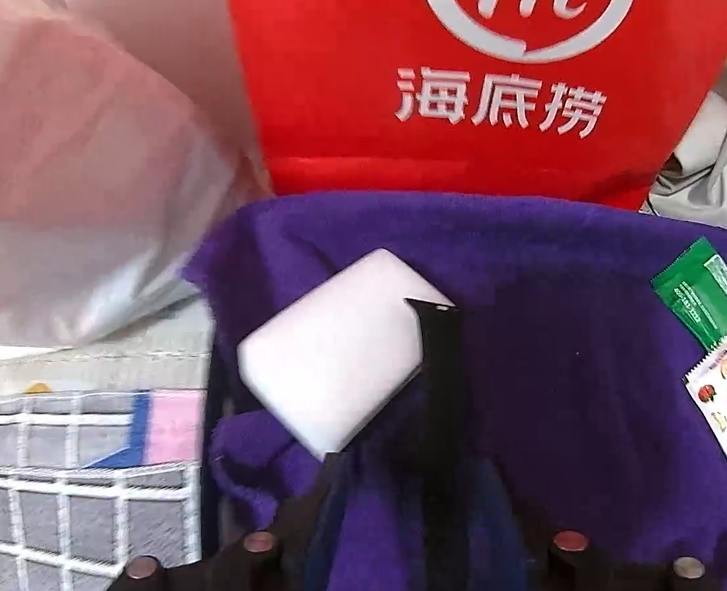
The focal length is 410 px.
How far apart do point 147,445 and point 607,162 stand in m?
0.276

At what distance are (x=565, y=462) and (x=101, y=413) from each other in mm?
233

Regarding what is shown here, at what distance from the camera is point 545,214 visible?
0.656ft

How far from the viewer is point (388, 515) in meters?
0.145

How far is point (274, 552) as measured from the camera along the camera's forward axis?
67 millimetres

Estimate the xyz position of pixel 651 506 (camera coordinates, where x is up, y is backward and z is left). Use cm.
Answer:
(-9.7, -13.8, -13.7)

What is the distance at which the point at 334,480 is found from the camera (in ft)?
0.319

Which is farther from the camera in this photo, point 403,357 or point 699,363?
point 699,363

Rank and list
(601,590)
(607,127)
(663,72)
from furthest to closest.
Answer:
(607,127), (663,72), (601,590)

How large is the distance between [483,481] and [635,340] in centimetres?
15.4

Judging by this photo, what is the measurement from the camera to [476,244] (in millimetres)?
209

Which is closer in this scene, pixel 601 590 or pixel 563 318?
pixel 601 590

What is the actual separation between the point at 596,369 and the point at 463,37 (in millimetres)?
169

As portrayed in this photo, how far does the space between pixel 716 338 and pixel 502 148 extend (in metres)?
0.174

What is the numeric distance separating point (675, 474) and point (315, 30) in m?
0.264

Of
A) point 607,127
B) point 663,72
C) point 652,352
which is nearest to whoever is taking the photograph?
point 663,72

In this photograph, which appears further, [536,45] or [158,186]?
[158,186]

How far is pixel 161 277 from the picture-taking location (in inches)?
7.19

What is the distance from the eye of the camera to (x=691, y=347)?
7.34 inches

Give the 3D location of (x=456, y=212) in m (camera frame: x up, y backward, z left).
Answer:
(0.043, -0.200, -0.046)

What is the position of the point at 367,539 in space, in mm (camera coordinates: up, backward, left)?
(-96, -140, 0)

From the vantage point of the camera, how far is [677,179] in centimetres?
21.7

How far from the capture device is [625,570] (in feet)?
0.177
